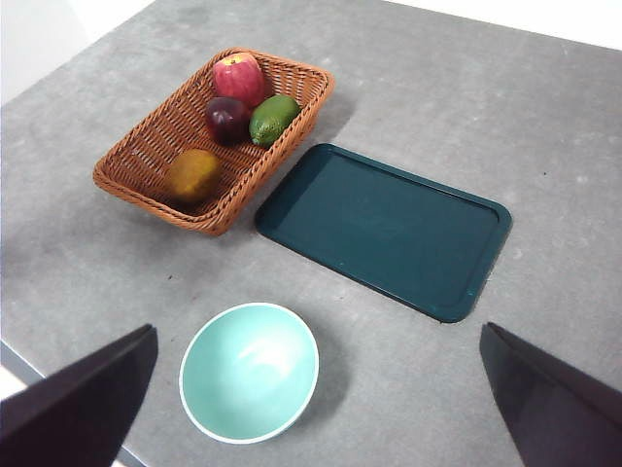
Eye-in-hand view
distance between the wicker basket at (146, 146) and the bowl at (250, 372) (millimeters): 325
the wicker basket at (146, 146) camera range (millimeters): 569
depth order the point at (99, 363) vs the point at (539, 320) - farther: point at (539, 320)
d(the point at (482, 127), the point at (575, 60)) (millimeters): 204
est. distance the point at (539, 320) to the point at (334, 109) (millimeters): 388
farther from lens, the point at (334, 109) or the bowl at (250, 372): point at (334, 109)
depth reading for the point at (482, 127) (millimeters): 587
